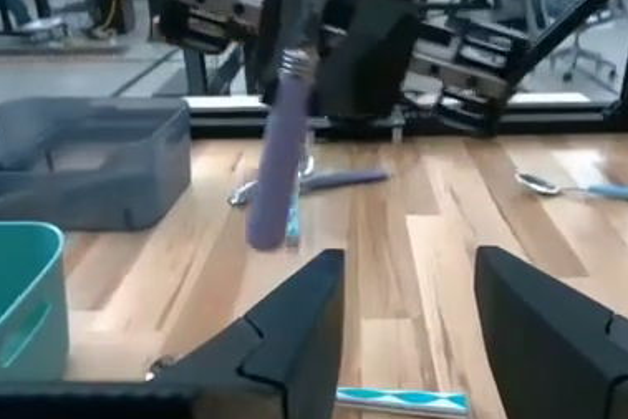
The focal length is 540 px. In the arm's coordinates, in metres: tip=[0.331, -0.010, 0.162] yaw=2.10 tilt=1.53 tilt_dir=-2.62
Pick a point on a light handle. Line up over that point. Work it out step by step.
Light handle: at (398, 399)
Going straight down, the gripper lands: below the picture
Gap right in the picture ≈ 0.004 m
Gap up in the picture ≈ 0.128 m
Picture right, in the arm's axes = (cos(yaw), sin(yaw)) = (cos(2.10), sin(2.10)) = (-0.505, 0.863)
Picture up, in the arm's axes = (-sin(yaw), cos(yaw)) = (-0.863, -0.505)
Move = gap right × picture right + gap up × picture up = 0.004 × (-0.505, 0.863) + 0.128 × (-0.863, -0.505) = (-0.112, -0.061) m
New position = tip + move = (0.331, -0.010) + (-0.112, -0.061) = (0.219, -0.071) m
Distance to move = √((-0.112)² + (-0.061)²) = 0.128 m
Lined up before moving (within 0.02 m)? 0.128 ≥ 0.02, so no
